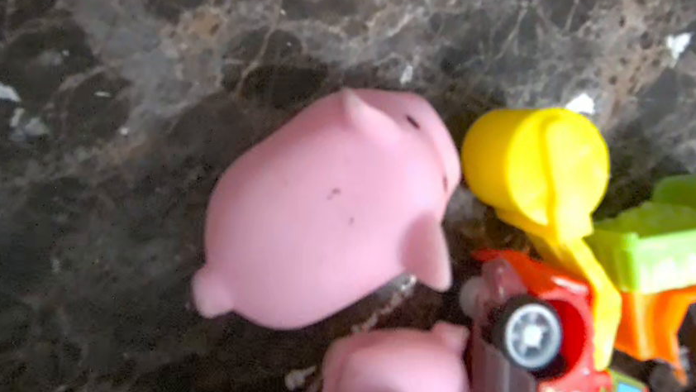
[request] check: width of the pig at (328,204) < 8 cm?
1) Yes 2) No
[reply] 1)
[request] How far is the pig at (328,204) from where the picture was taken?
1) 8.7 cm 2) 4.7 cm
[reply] 1)
